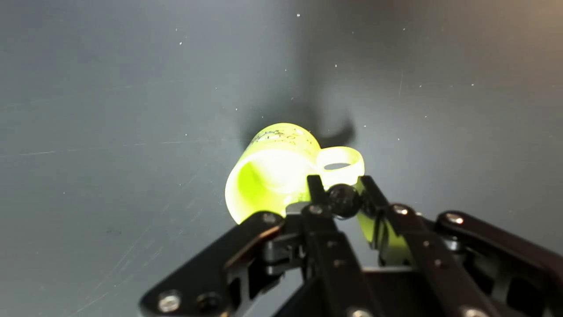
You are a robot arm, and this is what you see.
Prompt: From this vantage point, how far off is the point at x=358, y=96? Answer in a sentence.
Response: The point at x=358, y=96 sits about 32.8 centimetres away.

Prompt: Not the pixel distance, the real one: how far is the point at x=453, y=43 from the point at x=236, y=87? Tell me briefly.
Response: Around 21.4 centimetres, point to point.

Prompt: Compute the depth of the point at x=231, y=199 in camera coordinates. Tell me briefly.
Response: 27.7 centimetres or so.

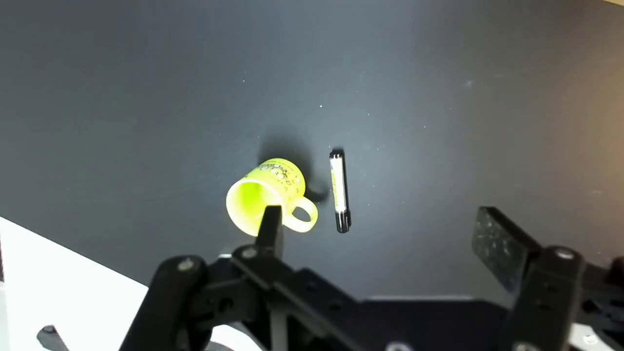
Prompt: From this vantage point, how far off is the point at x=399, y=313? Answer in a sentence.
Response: The point at x=399, y=313 sits about 9.0 centimetres away.

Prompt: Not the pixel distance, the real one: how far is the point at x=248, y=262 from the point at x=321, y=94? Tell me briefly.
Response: Around 41.2 centimetres, point to point.

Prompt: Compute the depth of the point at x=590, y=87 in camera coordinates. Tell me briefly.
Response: 41.1 centimetres or so.

